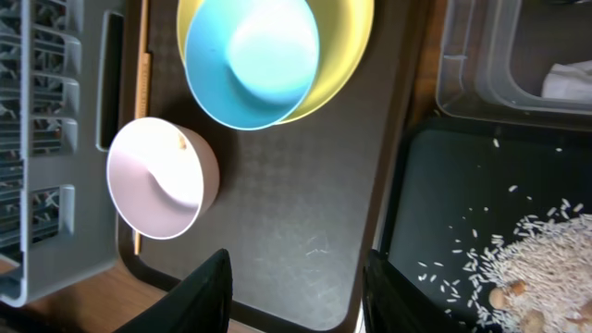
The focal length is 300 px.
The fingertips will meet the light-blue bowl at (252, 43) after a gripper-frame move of 4 cm left, 6 cm up and 23 cm forward.
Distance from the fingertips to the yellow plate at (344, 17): 22 cm.
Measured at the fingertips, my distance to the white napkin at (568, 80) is 22 cm.
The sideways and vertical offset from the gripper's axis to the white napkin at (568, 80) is 18 cm right and 4 cm up.
